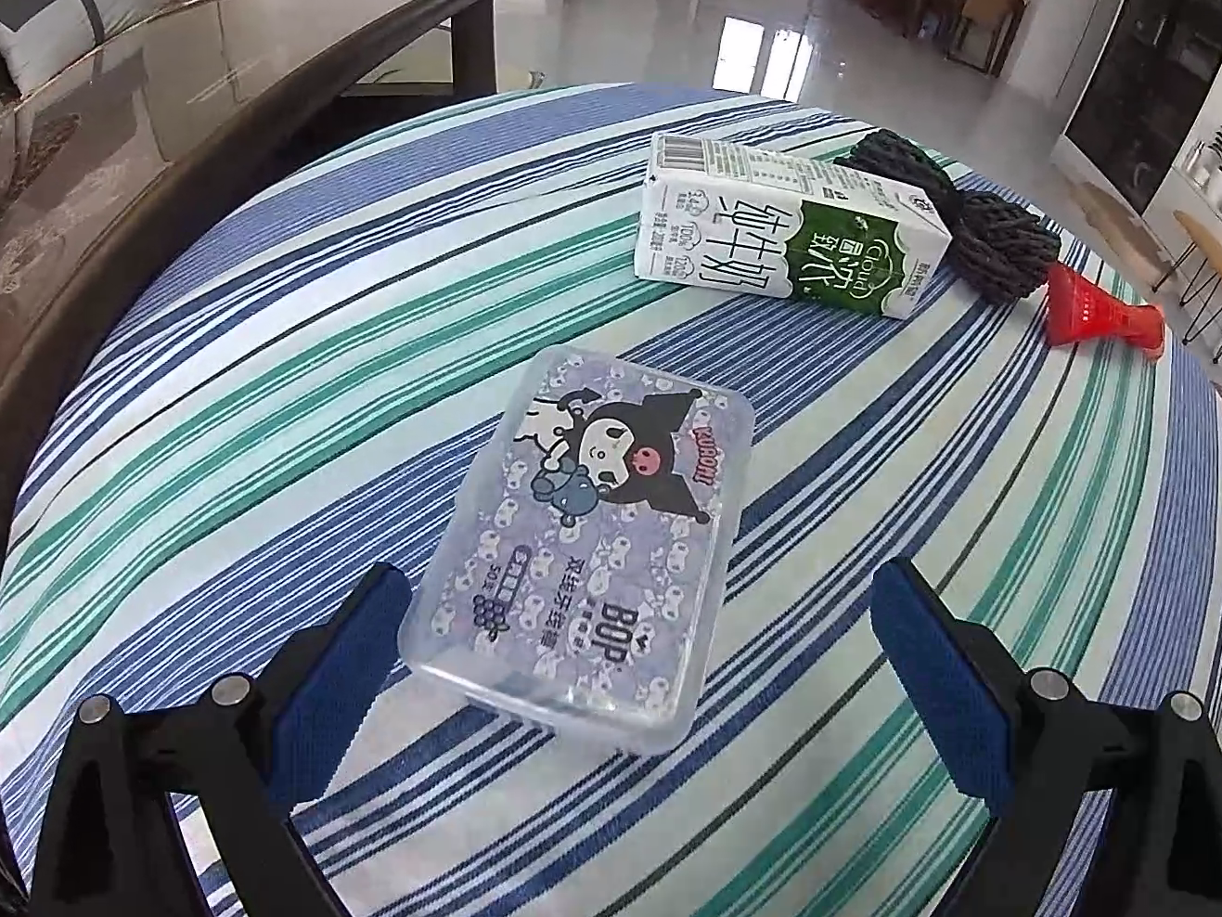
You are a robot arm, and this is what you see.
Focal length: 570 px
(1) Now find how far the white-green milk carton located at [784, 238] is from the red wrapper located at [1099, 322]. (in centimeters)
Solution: Somewhere around 18.9 cm.
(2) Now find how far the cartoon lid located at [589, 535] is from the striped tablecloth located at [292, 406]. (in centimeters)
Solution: Somewhere around 11.3 cm.
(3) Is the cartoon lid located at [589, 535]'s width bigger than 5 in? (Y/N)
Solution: N
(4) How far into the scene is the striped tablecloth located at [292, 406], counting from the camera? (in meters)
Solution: That's 0.157 m.
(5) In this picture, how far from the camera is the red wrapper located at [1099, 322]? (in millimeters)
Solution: Its depth is about 224 mm.
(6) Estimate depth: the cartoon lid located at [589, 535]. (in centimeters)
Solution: Roughly 11.4 cm from the viewpoint.
